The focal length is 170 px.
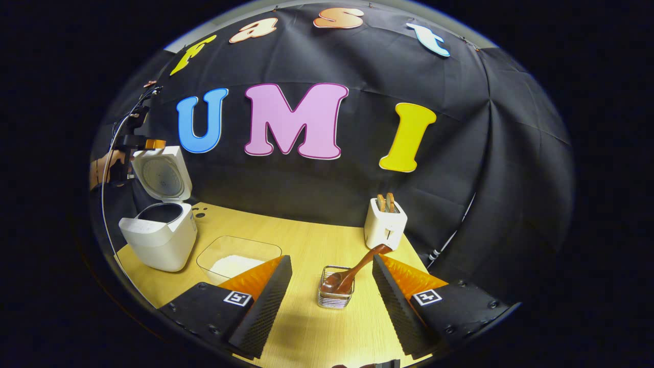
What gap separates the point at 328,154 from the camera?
21.75 inches

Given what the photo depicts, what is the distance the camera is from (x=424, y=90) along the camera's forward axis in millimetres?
406

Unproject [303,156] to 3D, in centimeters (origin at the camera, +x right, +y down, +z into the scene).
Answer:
(-8.5, -12.7, 55.8)

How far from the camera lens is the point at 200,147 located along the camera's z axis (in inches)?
20.32

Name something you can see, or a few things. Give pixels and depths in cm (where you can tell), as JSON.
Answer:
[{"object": "wooden spoon", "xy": [359, 263], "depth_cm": 29.0}, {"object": "white rice cooker", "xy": [158, 239]}, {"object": "wire chopstick holder", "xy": [335, 297]}, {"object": "white toaster", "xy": [385, 225], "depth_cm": 48.9}, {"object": "wooden table", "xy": [306, 239], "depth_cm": 58.5}]

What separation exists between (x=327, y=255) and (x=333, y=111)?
538 mm

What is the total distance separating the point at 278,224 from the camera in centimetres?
67.0

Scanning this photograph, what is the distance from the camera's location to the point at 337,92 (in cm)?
44.3

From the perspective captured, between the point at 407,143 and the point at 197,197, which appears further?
the point at 197,197

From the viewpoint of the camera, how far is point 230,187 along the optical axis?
2.100 ft

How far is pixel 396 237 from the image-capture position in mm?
497

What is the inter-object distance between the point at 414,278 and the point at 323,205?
1.901 feet

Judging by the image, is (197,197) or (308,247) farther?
(197,197)

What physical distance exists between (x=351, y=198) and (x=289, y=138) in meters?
0.344

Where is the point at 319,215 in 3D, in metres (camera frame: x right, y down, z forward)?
(-0.036, 0.130, 0.686)

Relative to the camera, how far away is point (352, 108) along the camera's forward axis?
473 millimetres

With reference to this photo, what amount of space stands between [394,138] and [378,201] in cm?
26.9

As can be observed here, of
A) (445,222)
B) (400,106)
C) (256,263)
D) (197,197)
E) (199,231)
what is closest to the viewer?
(256,263)
